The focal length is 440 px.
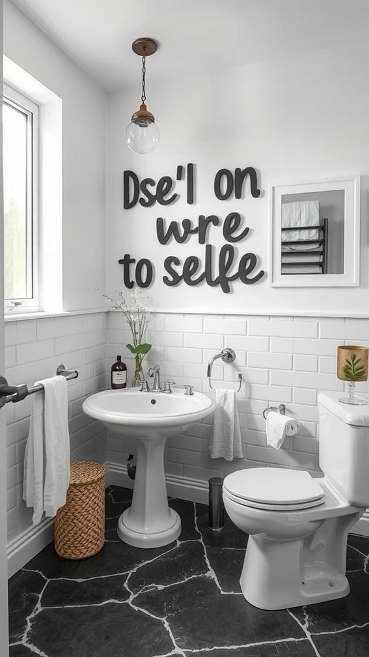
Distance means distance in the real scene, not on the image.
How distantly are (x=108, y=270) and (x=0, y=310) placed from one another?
182 cm

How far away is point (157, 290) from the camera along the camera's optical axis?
8.93 feet

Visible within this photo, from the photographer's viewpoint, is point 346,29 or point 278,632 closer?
point 278,632

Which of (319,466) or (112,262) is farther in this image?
(112,262)

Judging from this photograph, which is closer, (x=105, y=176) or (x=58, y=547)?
(x=58, y=547)

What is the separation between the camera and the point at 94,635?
1.63 metres

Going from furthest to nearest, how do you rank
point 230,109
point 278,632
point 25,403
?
point 230,109 → point 25,403 → point 278,632

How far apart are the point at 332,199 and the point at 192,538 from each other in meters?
1.93

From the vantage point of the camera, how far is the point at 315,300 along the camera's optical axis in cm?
238

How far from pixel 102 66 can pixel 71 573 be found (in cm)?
264

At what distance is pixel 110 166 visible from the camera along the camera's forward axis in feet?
9.20

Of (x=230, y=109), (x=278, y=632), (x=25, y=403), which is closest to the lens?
(x=278, y=632)

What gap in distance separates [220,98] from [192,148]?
31 centimetres

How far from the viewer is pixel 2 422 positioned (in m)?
1.08

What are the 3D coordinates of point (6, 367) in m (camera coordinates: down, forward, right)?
(0.18, 1.94, -0.79)

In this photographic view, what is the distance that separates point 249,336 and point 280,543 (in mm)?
1099

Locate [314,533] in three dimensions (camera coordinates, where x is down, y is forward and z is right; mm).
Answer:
(909, 1942, 578)

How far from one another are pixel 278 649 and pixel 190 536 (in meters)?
0.80

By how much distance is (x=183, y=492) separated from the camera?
8.93 ft

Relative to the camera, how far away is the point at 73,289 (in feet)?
8.20

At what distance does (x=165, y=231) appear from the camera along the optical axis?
8.78 feet

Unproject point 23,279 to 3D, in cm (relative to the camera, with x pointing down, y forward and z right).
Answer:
(-25, 229, -85)

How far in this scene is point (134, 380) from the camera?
268 centimetres
